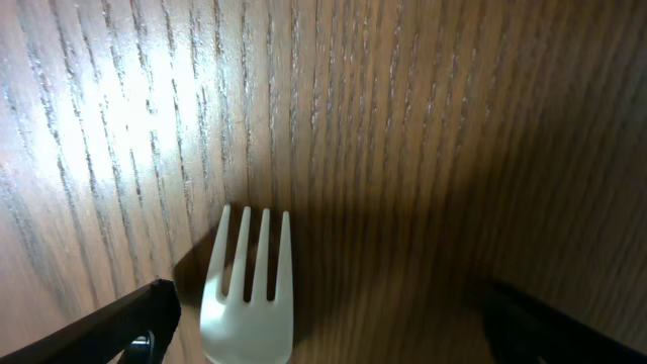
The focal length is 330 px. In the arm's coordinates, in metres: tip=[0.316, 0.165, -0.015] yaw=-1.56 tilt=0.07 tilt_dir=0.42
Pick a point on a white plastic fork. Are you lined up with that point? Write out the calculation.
White plastic fork: at (246, 329)
Going straight down, the gripper lands at: (322, 288)
Gap right in the picture ≈ -0.020 m
Gap up in the picture ≈ -0.003 m
Picture right, in the arm's axes = (cos(yaw), sin(yaw)) = (cos(-1.56), sin(-1.56)) = (0.011, -1.000)
Picture up, in the arm's axes = (-sin(yaw), cos(yaw)) = (1.000, 0.011)
Move = gap right × picture right + gap up × picture up = -0.020 × (0.011, -1.000) + (-0.003) × (1.000, 0.011) = (-0.003, 0.020) m
Target = tip + move = (0.316, 0.165) + (-0.003, 0.020) = (0.313, 0.185) m
Length of the move = √((-0.003)² + 0.020²) = 0.02022 m
Lined up (within 0.02 m)? 0.02022 ≥ 0.02, so no
